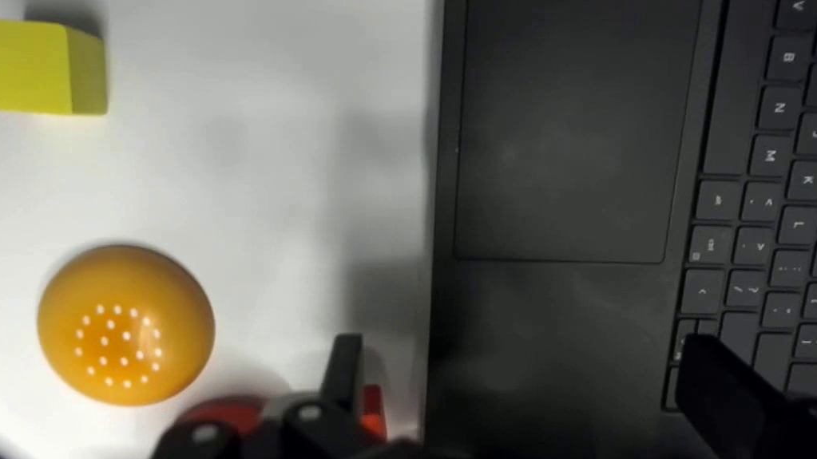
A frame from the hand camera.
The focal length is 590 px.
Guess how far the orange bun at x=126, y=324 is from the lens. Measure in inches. about 9.2 inches
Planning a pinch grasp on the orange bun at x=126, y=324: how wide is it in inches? about 2.7 inches
